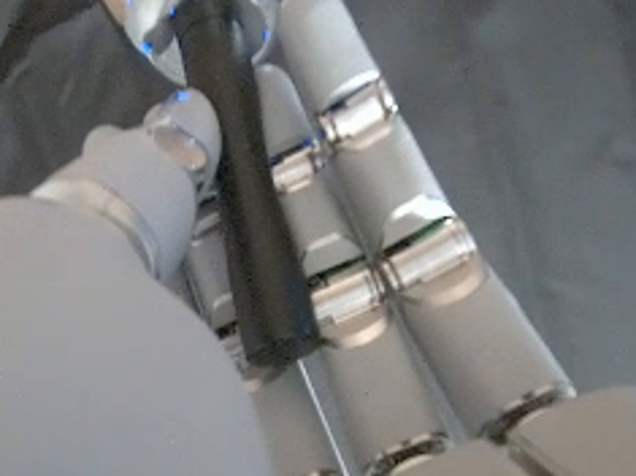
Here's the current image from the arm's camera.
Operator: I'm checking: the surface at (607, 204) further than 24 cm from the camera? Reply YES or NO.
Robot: YES.
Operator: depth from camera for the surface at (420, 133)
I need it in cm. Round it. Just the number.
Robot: 58
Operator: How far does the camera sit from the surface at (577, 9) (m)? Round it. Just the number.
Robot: 0.58
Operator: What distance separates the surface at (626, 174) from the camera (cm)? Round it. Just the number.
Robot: 59
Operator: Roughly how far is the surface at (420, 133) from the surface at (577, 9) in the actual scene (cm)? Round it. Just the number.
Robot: 15
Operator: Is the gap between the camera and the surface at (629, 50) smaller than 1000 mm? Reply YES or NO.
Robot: YES.
